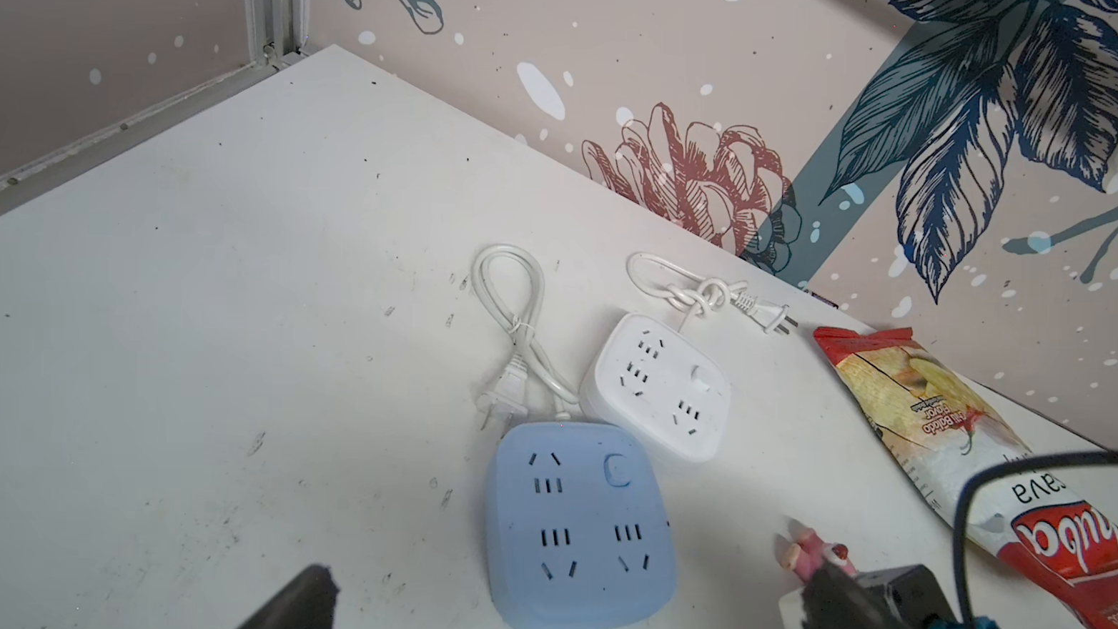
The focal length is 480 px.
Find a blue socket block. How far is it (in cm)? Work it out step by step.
Pixel: (574, 532)
Endpoints: (484, 535), (666, 516)
Apparent span = √((666 - 484)² + (535 - 516)²) = 183 px
True span ≈ 10.2 cm
Distance = focal length · true span / apparent span = 480 · 10.2 / 183 = 26.8 cm
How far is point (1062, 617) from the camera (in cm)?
38.7
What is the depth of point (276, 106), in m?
0.407
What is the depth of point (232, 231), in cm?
31.7
